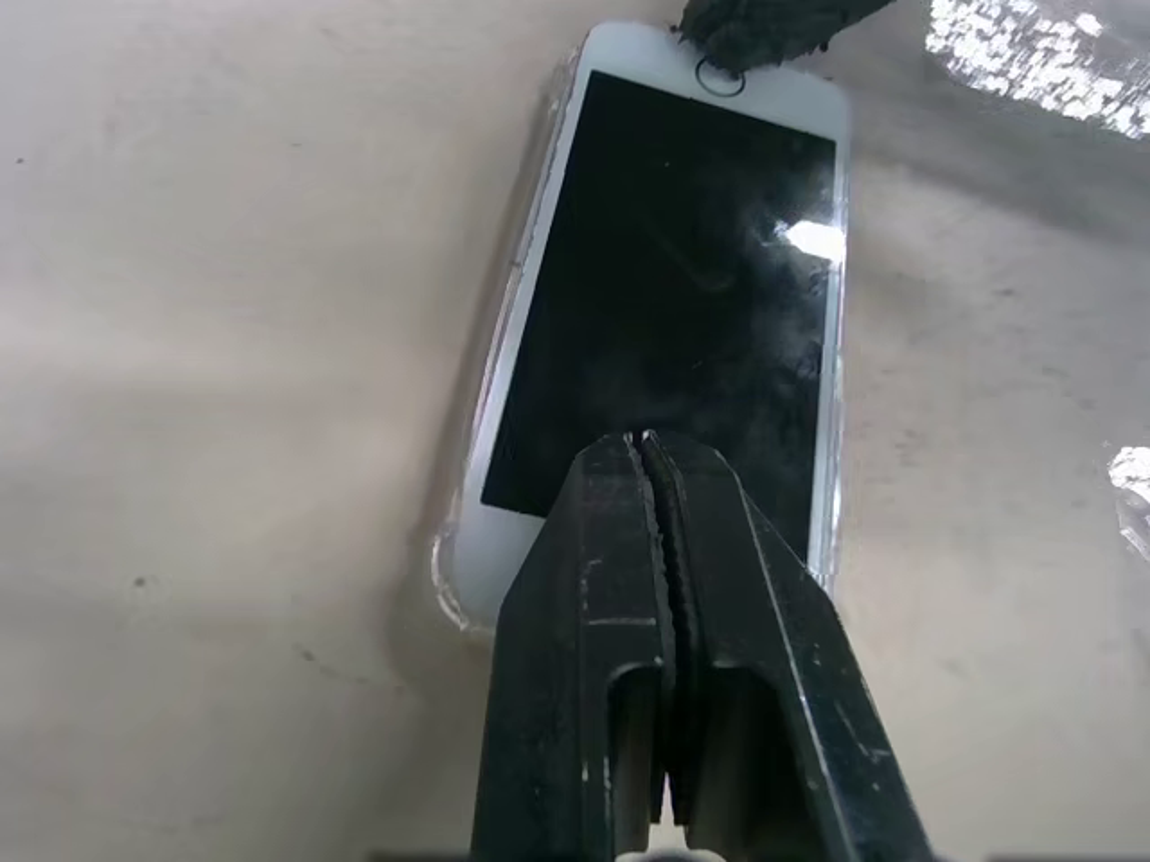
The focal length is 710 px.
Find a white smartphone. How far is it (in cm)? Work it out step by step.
Pixel: (676, 300)
Opposite edges: (503, 309), (838, 398)
Size in the image = √((838 − 503)² + (398 − 309)²) = 347 px
True size ≈ 5.7 cm
Distance from the camera = focal length × true size / size in the image = 710 × 5.7 / 347 = 11.7 cm
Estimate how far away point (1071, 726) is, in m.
0.11
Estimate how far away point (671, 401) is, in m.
0.11
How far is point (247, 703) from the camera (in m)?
0.09
